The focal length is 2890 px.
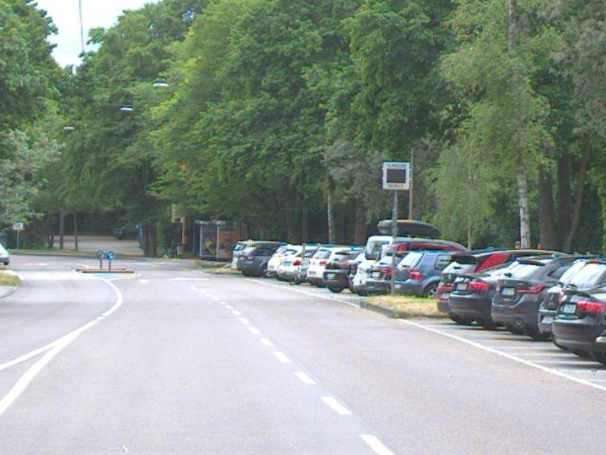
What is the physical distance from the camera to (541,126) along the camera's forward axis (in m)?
65.9

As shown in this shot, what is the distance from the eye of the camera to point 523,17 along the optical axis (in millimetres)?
65718

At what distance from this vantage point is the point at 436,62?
74345mm

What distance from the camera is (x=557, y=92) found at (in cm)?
6528

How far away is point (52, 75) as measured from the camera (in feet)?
207
